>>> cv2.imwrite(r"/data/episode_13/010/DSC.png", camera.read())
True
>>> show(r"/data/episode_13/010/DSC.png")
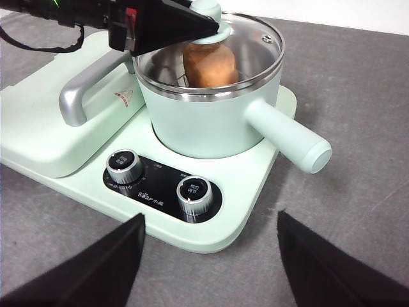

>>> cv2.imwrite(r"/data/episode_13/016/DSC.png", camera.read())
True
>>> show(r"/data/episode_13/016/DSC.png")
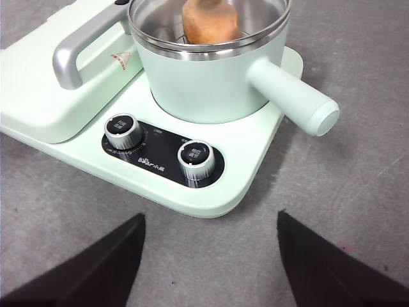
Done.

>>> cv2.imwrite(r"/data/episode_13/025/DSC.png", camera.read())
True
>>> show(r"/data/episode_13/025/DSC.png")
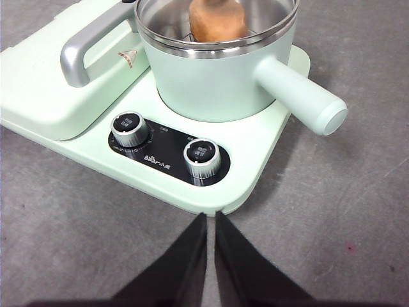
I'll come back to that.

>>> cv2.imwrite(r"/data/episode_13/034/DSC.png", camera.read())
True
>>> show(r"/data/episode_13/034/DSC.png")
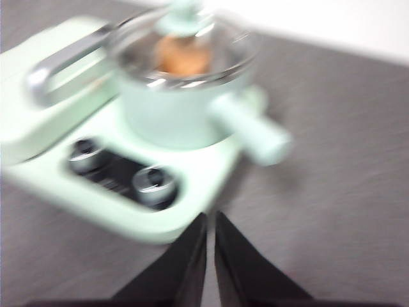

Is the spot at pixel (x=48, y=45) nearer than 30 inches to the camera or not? yes
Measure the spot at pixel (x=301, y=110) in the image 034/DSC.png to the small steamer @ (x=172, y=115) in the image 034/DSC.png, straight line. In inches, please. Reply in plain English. roughly 10.4 inches
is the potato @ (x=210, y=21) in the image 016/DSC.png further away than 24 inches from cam no
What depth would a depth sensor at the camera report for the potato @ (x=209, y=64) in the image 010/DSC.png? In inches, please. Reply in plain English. I'd say 11.8 inches.
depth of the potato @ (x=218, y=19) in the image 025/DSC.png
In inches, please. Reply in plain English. 10.9 inches from the camera.
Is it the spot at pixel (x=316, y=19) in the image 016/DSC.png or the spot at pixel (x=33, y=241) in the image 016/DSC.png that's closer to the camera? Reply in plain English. I'd say the spot at pixel (x=33, y=241) in the image 016/DSC.png.
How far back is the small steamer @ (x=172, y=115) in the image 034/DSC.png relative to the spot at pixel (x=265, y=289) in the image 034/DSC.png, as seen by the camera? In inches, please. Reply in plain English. Around 8.7 inches deeper.
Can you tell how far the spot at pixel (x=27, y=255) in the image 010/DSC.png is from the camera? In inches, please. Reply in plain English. Somewhere near 12.4 inches.
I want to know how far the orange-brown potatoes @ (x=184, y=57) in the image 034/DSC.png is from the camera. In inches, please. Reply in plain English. The camera is 12.1 inches from the orange-brown potatoes @ (x=184, y=57) in the image 034/DSC.png.
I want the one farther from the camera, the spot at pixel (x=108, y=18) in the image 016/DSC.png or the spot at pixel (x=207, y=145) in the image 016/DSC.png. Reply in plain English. The spot at pixel (x=108, y=18) in the image 016/DSC.png, by depth.
